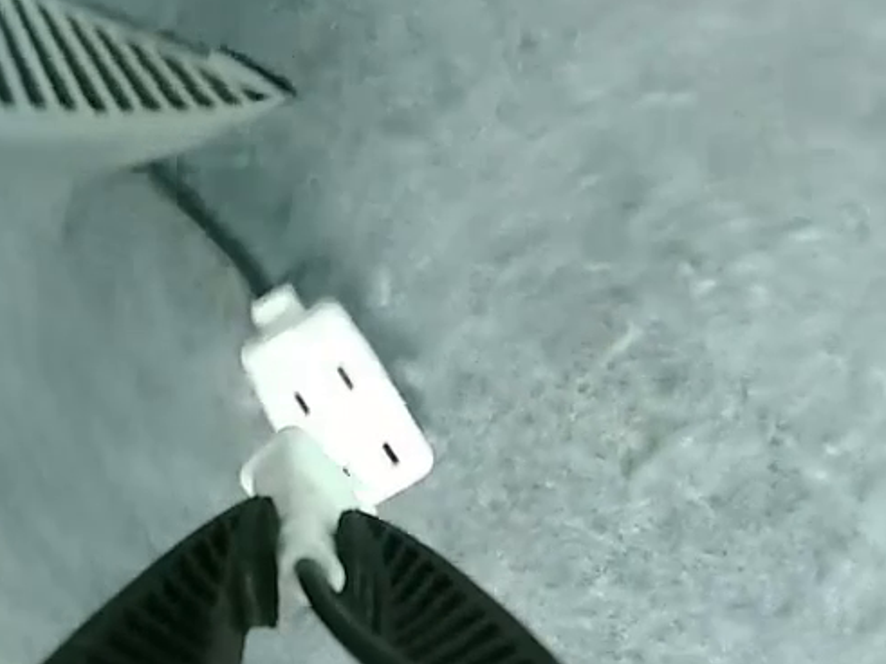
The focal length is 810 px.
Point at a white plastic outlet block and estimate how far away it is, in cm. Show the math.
Position in the image: (334, 394)
Edge pixels: (266, 294), (388, 496)
Span in pixels = sqrt((388 - 266)**2 + (496 - 294)**2) = 236 px
Actual span ~ 6.0 cm
Depth = focal length * actual span / span in pixels = 810 * 6.0 / 236 = 20.6 cm
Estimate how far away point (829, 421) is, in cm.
22.3
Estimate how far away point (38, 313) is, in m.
0.205
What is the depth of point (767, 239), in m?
0.219
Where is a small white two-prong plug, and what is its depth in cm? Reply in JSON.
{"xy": [295, 484], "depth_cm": 13.5}
